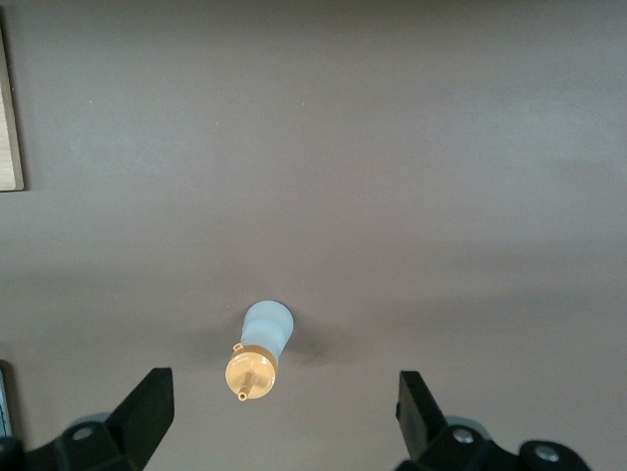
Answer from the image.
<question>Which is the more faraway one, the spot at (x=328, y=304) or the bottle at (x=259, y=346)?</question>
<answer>The spot at (x=328, y=304)</answer>
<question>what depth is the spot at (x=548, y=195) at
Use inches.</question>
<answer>Around 20.7 inches</answer>
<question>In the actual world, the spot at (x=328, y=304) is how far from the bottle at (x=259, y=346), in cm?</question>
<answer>Around 15.9 centimeters</answer>
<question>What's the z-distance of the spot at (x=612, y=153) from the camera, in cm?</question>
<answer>Around 51.7 centimeters</answer>
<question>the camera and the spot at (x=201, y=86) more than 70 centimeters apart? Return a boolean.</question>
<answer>False</answer>
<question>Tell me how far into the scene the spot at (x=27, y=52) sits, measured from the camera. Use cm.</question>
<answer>Around 51.3 centimeters</answer>
